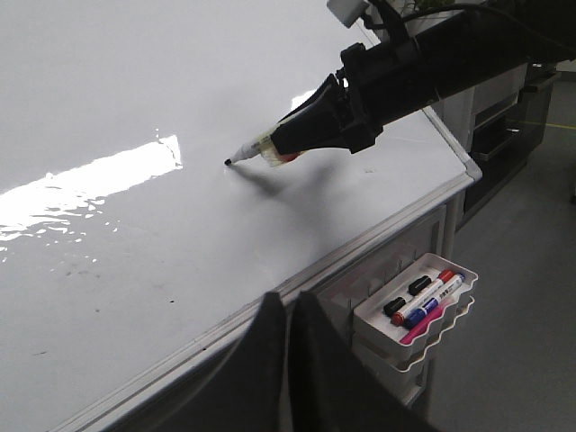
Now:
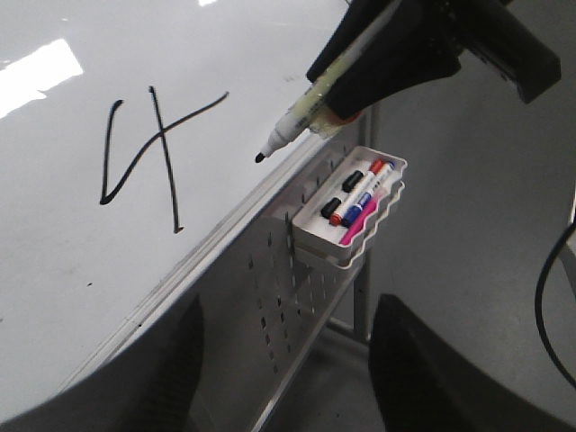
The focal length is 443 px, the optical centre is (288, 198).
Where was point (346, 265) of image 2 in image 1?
[405, 369]
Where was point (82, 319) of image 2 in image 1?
[159, 329]
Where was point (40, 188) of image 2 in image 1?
[153, 215]
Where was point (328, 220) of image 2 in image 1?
[390, 319]
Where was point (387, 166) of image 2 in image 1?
[457, 277]
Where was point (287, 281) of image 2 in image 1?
hidden
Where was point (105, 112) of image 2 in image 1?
[214, 170]
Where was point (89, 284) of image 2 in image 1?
[171, 302]
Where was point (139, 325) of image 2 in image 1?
[204, 349]
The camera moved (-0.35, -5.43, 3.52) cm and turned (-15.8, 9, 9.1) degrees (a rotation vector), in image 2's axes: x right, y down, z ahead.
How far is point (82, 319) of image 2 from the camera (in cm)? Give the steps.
Same point in image 1: (159, 329)
Lens distortion: small
With the camera's turn undone = (159, 329) rotated by (15.8, -9, -9.1) degrees = (101, 231)
Shift in y = 231 - 319 = -88 px
Pixels from centre = 231 - 198 = 33 px
Depth = (focal length * move down - pixels from centre * move ahead) / shift = (443 * (-5.43) - 33 * 3.52) / (-88) = (-2405.49 - 116.16) / (-88) = -2521.65 / (-88) = 28.7 cm
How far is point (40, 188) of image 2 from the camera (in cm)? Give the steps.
Same point in image 1: (153, 215)
Lens distortion: small
With the camera's turn undone = (153, 215) rotated by (15.8, -9, -9.1) degrees = (63, 118)
Shift in y = 118 - 188 = -70 px
Pixels from centre = 118 - 198 = -80 px
Depth = (focal length * move down - pixels from centre * move ahead) / shift = (443 * (-5.43) - (-80) * 3.52) / (-70) = (-2405.49 - (-281.6)) / (-70) = -2123.89 / (-70) = 30.3 cm
